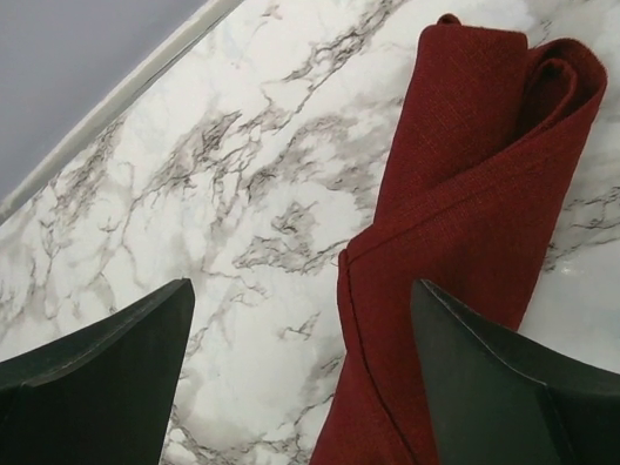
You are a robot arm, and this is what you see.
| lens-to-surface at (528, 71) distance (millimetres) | 180 |
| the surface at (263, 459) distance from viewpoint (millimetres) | 286 |
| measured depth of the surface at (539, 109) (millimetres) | 179 |
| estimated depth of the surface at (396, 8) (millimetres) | 243 |
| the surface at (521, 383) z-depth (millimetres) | 70 |
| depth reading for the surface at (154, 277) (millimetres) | 357 |
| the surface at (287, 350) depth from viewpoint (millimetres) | 278 |
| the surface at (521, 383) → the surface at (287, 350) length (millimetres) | 219 |
